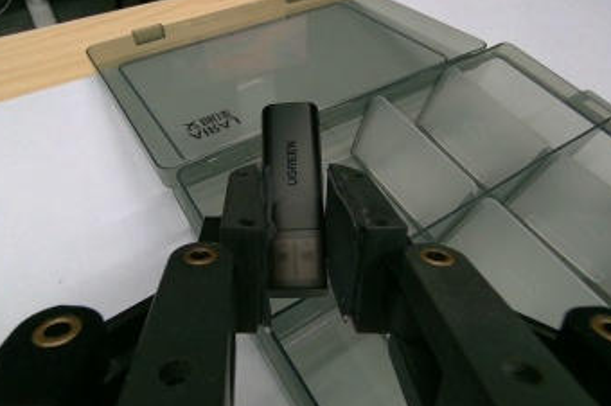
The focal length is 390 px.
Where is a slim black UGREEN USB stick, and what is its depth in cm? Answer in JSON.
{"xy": [293, 193], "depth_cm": 10.4}
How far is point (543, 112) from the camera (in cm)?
19.7
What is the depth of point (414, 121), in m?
0.219
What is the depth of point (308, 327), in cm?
15.3
